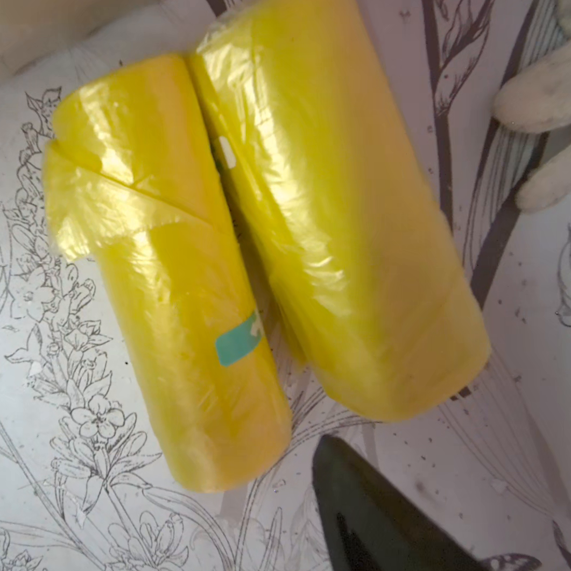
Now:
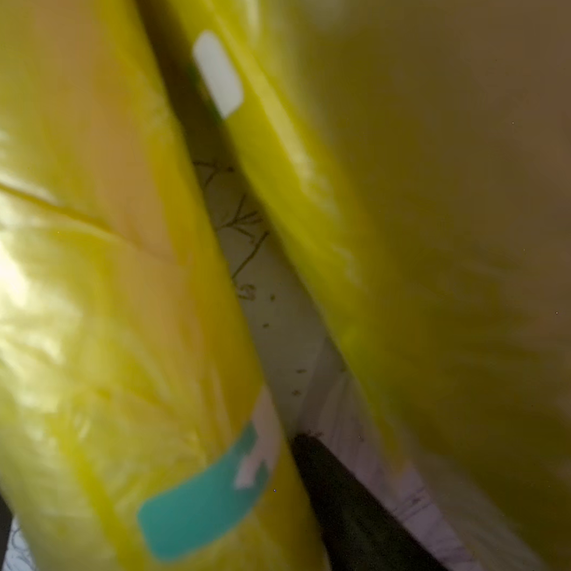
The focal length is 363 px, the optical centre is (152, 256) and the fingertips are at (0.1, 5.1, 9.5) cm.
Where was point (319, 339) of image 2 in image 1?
[266, 295]
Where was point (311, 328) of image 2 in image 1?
[264, 288]
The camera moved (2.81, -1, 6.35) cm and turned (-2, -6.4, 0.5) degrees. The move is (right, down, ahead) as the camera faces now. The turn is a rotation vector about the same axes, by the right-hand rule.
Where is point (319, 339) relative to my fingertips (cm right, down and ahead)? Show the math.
Match in image 1: (266, 295)
Lens distortion: small
Without the rotation = (266, 295) rotated by (2, 6.4, -0.5) degrees = (312, 282)
Parallax in y = 282 − 339 = -57 px
Pixels from centre = 282 − 256 = 26 px
Depth = (focal length × move down − pixels from centre × move ahead) / parallax = (363 × (-1) − 26 × 6.35) / (-57) = (-363 − 165.1) / (-57) = -528.1 / (-57) = 9.3 cm
Right of the camera = (x − centre x) × depth / focal length = (319 − 152) × 9.3 / 363 = 4.3 cm
Down from the camera = (y − centre y) × depth / focal length = (339 − 256) × 9.3 / 363 = 2.1 cm
Offset = (right, down, depth) − fingertips = (4.3, 2.1, 9.3) − (0.1, 5.1, 9.5) = (4.2, -3.0, -0.2) cm
Would closing now pinch that exact spot? no
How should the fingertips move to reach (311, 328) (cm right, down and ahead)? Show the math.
Match in image 1: (264, 288)
Lens distortion: small
Without the rotation = (264, 288) rotated by (2, 6.4, -0.5) degrees = (310, 275)
Parallax in y = 275 − 328 = -53 px
Pixels from centre = 275 − 256 = 19 px
Depth = (focal length × move down − pixels from centre × move ahead) / parallax = (363 × (-1) − 19 × 6.35) / (-53) = (-363 − 120.65) / (-53) = -483.65 / (-53) = 9.1 cm
Right of the camera = (x − centre x) × depth / focal length = (311 − 152) × 9.1 / 363 = 4.0 cm
Down from the camera = (y − centre y) × depth / focal length = (328 − 256) × 9.1 / 363 = 1.8 cm
Offset = (right, down, depth) − fingertips = (4.0, 1.8, 9.1) − (0.1, 5.1, 9.5) = (3.9, -3.3, -0.4) cm
Would closing now pinch that exact spot? no
